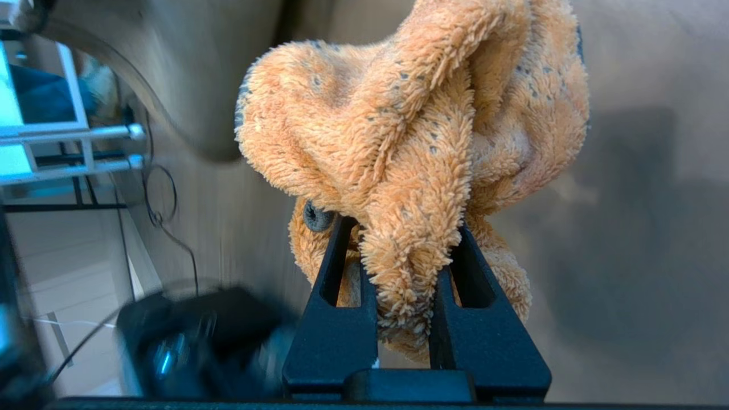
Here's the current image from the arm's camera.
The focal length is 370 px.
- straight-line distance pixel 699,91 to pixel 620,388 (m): 0.184
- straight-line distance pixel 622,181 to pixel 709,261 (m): 0.057
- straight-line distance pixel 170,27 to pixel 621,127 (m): 0.417
